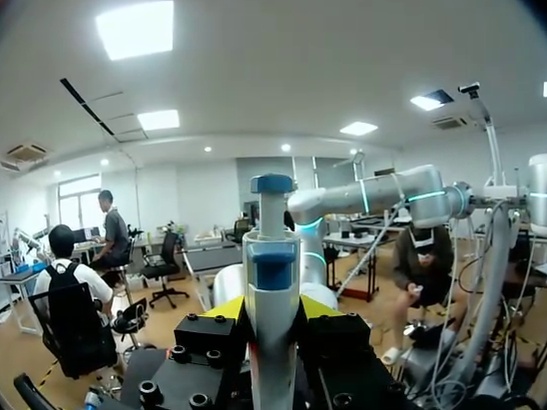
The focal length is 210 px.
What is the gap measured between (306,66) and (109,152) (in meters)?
3.534

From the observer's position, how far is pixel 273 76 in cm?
208.8

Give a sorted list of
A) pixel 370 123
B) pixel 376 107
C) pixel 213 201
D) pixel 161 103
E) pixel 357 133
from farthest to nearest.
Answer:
pixel 213 201 → pixel 357 133 → pixel 370 123 → pixel 376 107 → pixel 161 103

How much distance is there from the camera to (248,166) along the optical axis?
18.390ft

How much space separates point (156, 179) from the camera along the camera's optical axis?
462.0 centimetres

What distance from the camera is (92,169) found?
3507 millimetres

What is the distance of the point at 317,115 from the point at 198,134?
213.8 centimetres

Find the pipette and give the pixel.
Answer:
[271,257]

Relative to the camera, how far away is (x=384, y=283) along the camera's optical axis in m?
2.555

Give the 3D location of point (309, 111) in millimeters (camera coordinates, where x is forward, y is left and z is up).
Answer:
(3195, -594, 1539)

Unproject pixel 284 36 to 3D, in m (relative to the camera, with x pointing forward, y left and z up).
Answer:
(1.401, -0.104, 1.466)

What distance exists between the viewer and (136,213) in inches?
172.25

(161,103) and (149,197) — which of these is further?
(149,197)

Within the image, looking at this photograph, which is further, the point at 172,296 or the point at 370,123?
the point at 370,123

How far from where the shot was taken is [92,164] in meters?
3.215

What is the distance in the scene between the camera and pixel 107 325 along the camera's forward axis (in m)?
0.826

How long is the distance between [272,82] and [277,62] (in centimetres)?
40.7

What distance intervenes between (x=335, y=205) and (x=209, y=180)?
4929mm
